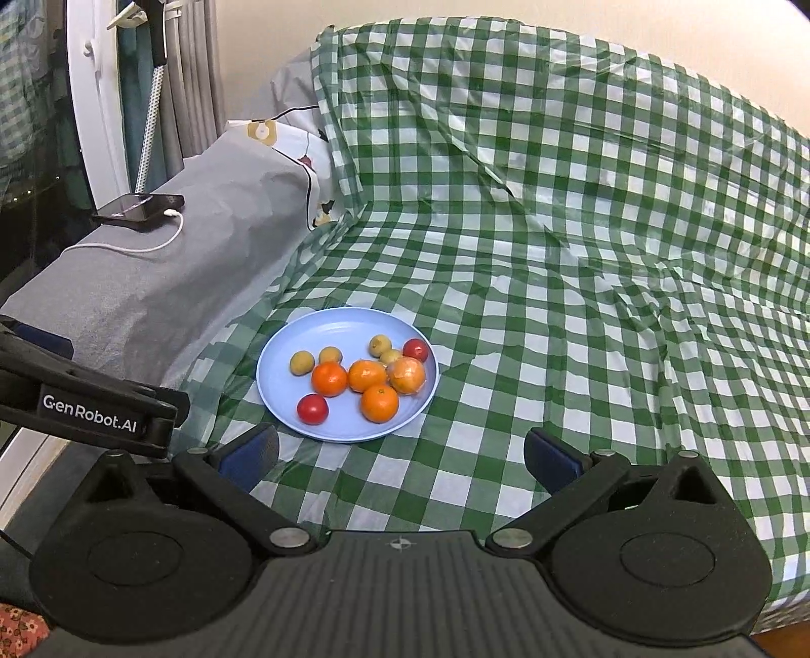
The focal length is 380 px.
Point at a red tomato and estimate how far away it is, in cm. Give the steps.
Location: (313, 410)
Edge pixels: (296, 409), (328, 409)
Apparent size = 328 - 296 = 32 px
Physical size ≈ 3.2 cm
Distance = focal length · physical size / apparent size = 380 · 3.2 / 32 = 38.0 cm
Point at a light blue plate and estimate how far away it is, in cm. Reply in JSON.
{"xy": [347, 327], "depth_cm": 47.0}
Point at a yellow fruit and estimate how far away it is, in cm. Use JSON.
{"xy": [302, 362], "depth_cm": 41.0}
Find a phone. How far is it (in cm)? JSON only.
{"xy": [133, 211], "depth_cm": 37.9}
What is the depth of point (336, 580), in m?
0.047
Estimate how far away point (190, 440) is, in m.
0.334
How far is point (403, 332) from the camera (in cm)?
45.9
